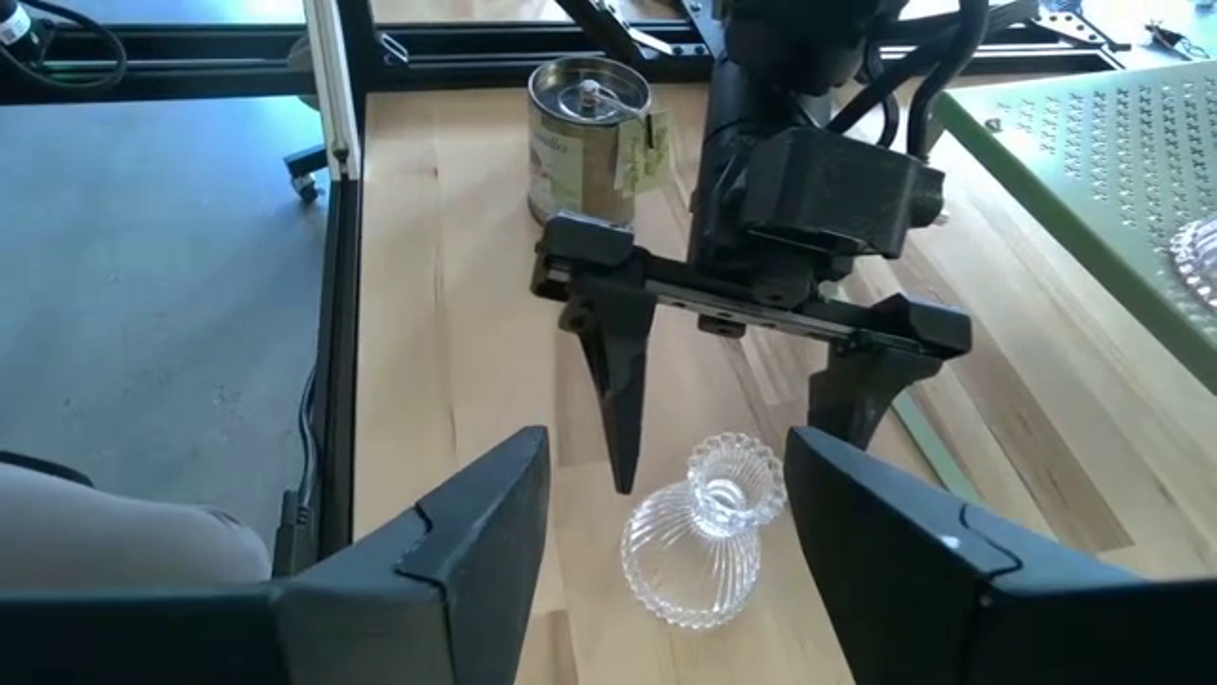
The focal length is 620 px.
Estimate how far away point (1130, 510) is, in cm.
34.6
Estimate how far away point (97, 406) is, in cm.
118.4
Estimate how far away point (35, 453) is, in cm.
111.4
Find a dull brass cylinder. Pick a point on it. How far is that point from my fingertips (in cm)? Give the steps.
Where the fingertips would meet: at (680, 448), depth ≈ 10.9 cm
Dull brass cylinder: at (588, 141), depth ≈ 36.8 cm
Forward = object depth - fingertip depth = 36.8 - 10.9 = 25.9 cm
Right of the fingertips ≈ -3.0 cm
Down from the fingertips ≈ -13.8 cm
Distance = √(forward² + right² + down²) = √(25.9² + (-3.0)² + (-13.8)²) = 29.5 cm
